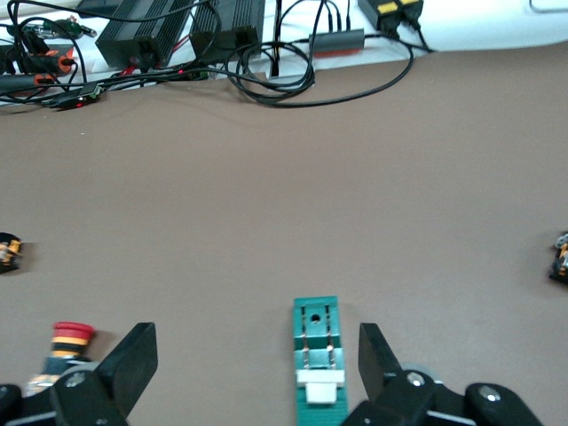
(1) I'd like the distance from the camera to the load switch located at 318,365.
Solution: 29.3 centimetres
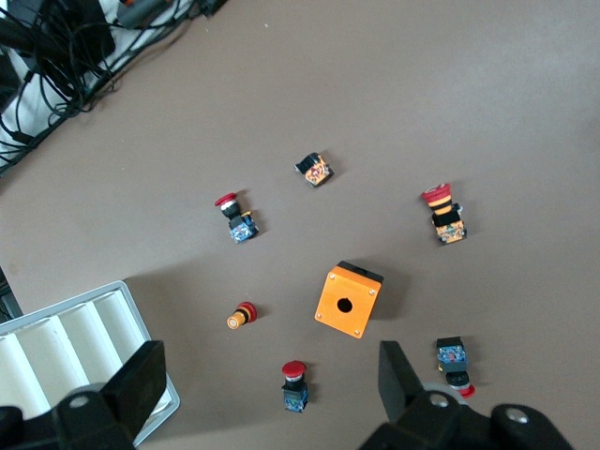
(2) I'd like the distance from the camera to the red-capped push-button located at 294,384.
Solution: 60.3 centimetres
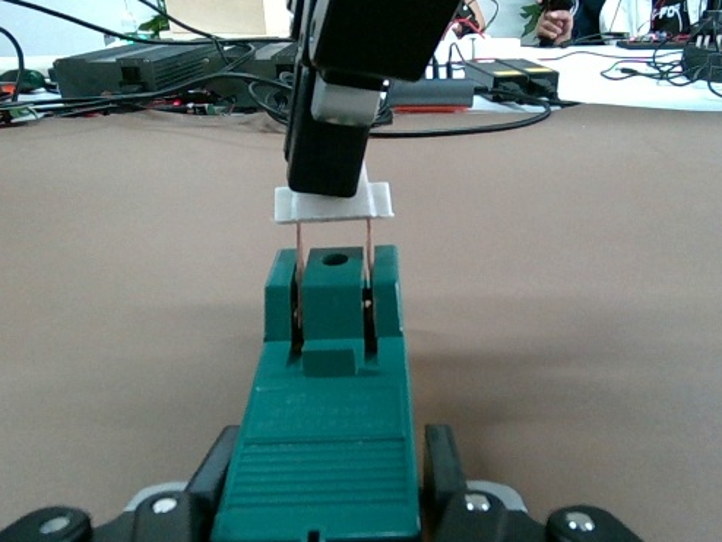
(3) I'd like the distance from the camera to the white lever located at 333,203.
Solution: 18.3 centimetres
